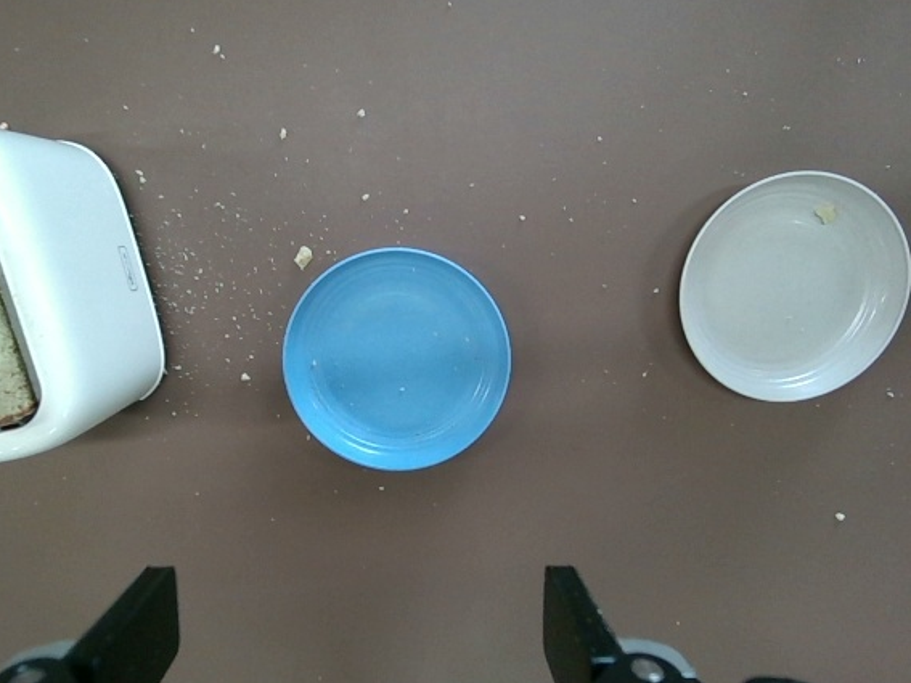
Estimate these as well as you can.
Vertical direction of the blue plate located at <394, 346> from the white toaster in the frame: down
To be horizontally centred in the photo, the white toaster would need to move right.
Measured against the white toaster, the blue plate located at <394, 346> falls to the right in the image.
